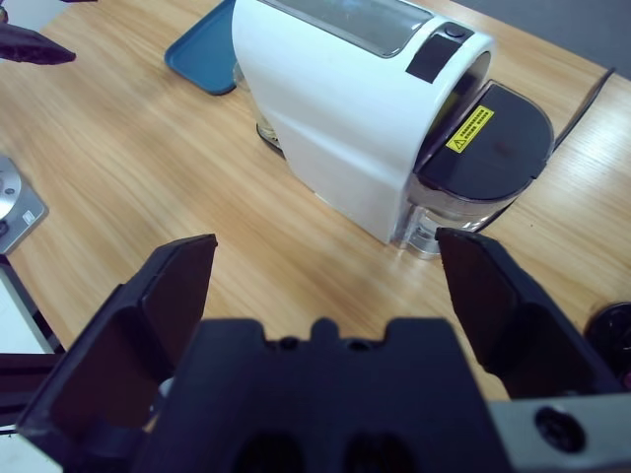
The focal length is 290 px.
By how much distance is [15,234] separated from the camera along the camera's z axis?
1.473 ft

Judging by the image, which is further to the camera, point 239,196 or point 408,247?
point 239,196

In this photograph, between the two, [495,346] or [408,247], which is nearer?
[495,346]

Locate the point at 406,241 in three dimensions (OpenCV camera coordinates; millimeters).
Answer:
(99, -10, 351)

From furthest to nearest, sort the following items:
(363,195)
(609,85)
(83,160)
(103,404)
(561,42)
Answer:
(561,42)
(83,160)
(609,85)
(363,195)
(103,404)

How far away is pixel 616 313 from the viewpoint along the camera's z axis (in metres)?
0.309

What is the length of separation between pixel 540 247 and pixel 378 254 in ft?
0.638

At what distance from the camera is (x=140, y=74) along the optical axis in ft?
1.762

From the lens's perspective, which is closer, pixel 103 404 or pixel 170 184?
pixel 103 404

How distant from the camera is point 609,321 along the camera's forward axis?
0.308 m

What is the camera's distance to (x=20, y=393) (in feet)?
0.714

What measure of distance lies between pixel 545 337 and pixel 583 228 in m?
0.390

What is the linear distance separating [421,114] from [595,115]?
0.392m

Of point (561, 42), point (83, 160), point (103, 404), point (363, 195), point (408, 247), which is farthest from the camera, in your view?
point (561, 42)

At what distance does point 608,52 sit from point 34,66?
2168 millimetres

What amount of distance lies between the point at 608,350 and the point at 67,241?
716 millimetres

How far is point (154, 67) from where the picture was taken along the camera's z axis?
21.21 inches

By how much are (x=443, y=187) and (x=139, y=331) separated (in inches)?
7.92

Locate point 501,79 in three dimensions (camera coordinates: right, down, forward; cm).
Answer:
(26.5, -25.6, 43.3)

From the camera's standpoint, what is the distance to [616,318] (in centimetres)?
30.8

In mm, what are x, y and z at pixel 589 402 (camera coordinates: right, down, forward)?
(44, 25, 47)

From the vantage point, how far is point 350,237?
15.27 inches

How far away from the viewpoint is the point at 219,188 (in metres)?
0.437
